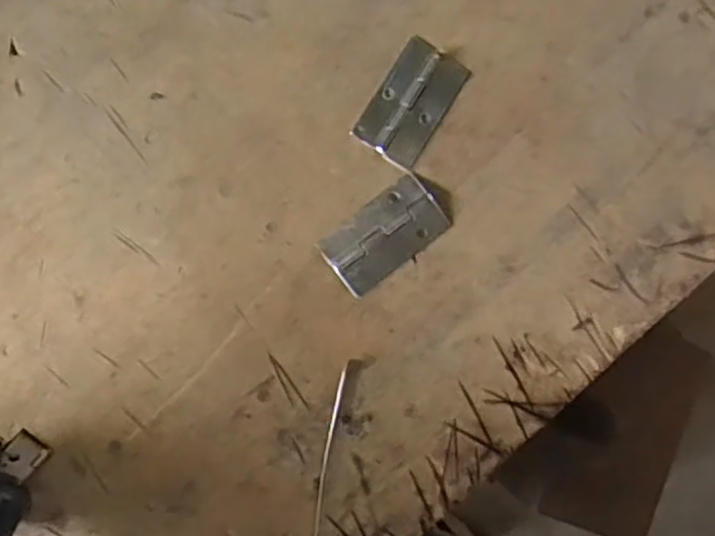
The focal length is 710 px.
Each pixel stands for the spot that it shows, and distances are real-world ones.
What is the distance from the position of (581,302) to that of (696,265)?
5.2 centimetres

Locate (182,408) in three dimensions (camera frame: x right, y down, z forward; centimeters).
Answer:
(-7.4, 6.0, 29.7)

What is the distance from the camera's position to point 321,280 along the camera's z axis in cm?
30.1

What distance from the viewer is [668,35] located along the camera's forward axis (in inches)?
12.43

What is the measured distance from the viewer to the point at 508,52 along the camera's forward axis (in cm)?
31.1

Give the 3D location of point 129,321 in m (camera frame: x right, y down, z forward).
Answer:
(-0.097, 0.023, 0.297)

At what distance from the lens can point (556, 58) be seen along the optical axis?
1.024 ft

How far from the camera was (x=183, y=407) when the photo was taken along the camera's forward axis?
0.297 meters

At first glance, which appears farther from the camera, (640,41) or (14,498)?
(640,41)

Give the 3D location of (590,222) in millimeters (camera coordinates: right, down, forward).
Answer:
(100, -20, 311)

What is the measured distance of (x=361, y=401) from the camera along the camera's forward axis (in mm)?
301

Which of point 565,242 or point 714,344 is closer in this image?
point 565,242

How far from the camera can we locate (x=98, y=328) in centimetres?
29.6

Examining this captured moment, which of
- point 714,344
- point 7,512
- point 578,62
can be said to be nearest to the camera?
point 7,512

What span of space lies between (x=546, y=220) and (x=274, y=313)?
124mm

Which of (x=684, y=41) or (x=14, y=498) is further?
(x=684, y=41)

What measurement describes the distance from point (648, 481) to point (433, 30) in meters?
0.244

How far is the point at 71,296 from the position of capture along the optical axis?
295mm

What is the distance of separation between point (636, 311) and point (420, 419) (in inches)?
4.09

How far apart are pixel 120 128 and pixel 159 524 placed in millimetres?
170

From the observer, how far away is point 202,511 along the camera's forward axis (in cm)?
29.6

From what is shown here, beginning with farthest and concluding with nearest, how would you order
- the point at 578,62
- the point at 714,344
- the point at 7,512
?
the point at 714,344, the point at 578,62, the point at 7,512

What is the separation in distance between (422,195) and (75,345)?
16.1 centimetres
